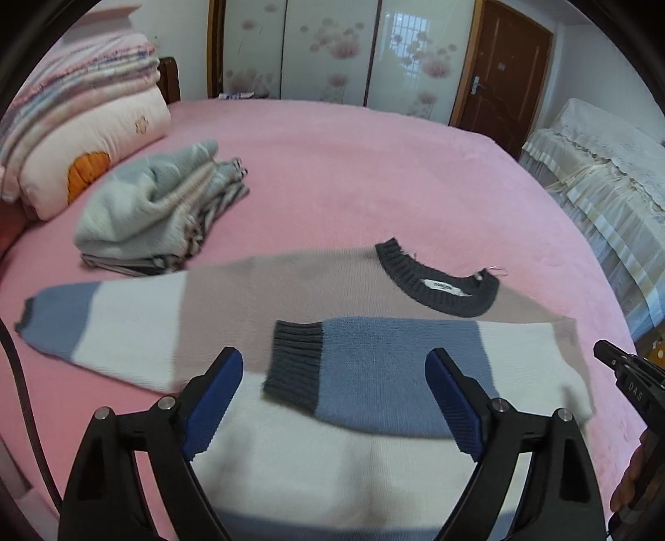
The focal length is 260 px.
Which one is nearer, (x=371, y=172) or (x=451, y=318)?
(x=451, y=318)

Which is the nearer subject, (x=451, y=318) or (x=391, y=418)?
(x=391, y=418)

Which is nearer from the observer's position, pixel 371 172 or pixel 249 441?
pixel 249 441

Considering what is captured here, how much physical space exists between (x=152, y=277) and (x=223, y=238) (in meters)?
0.117

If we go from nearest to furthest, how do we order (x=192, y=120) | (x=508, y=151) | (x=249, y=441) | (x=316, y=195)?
(x=249, y=441) → (x=316, y=195) → (x=192, y=120) → (x=508, y=151)

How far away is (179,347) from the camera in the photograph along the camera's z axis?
20.6 centimetres

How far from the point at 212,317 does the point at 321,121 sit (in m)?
0.877

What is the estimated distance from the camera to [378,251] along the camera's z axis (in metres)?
0.303

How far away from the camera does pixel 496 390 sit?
201mm

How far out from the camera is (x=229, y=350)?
10.3cm

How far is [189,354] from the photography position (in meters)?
0.202

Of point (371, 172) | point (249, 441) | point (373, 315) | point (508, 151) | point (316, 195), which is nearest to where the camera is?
point (249, 441)

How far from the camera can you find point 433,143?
0.772m

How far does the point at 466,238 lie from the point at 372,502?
0.388 metres

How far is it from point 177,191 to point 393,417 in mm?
333

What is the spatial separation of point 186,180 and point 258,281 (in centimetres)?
17.8

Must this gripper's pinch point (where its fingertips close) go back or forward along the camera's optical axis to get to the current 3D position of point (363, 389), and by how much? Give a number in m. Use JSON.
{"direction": "forward", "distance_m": 0.066}

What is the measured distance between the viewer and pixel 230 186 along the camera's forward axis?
38.1 centimetres

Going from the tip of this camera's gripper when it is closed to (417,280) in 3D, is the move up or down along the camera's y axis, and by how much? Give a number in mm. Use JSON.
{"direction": "up", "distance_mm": 38}

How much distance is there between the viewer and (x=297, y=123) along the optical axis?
0.785 m

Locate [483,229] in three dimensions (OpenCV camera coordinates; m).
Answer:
(0.279, -0.099, 0.403)

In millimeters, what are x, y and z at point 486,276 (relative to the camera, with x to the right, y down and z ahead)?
(208, -9, 299)

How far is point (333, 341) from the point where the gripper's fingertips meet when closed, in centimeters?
9.9

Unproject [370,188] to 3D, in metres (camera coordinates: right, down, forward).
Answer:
(0.074, -0.177, 0.452)

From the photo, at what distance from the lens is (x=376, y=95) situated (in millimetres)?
1553

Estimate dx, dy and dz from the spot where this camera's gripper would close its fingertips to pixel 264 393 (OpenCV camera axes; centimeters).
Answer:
(-5.3, 5.4, 6.0)

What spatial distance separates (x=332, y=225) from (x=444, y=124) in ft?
6.324
